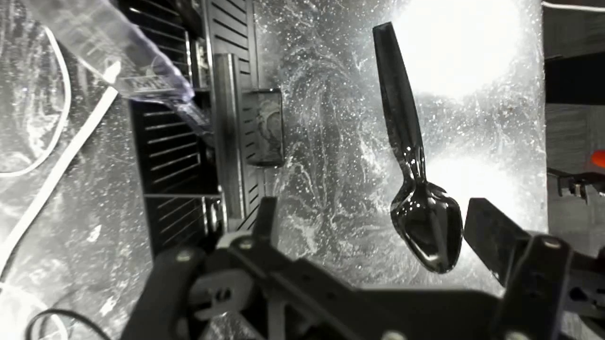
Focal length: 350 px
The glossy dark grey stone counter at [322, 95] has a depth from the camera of 32 centimeters.
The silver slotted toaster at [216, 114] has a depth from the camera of 21 centimeters.
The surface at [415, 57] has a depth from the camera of 31 centimeters.
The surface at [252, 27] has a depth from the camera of 31 centimeters.
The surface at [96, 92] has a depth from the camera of 34 centimeters.
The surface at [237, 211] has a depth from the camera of 24 centimeters.
